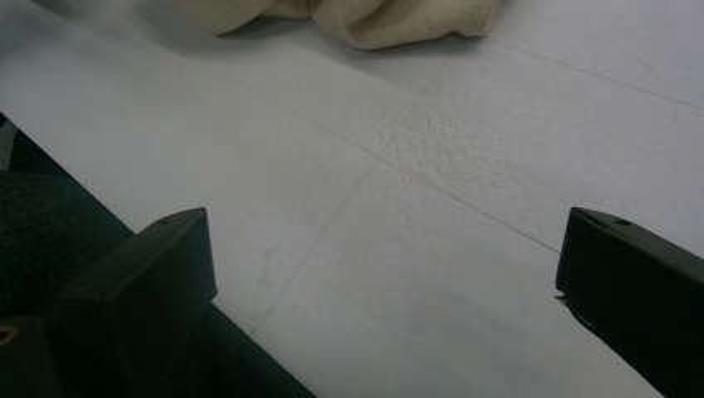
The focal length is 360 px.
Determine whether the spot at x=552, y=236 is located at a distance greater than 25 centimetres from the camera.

no

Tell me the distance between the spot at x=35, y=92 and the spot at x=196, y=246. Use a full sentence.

The straight-line distance between the spot at x=35, y=92 and the spot at x=196, y=246 is 29.9 centimetres.

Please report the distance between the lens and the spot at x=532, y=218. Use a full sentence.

The distance from the camera to the spot at x=532, y=218 is 16.5 centimetres.

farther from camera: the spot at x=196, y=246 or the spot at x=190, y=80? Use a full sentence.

For the spot at x=196, y=246 versus the spot at x=190, y=80, the deeper object is the spot at x=190, y=80.

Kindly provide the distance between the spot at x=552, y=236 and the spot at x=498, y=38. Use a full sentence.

As the crow flies, the spot at x=552, y=236 to the spot at x=498, y=38 is 11.7 centimetres.

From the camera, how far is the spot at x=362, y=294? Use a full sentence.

The range from the camera to the spot at x=362, y=294 is 17.0 centimetres.

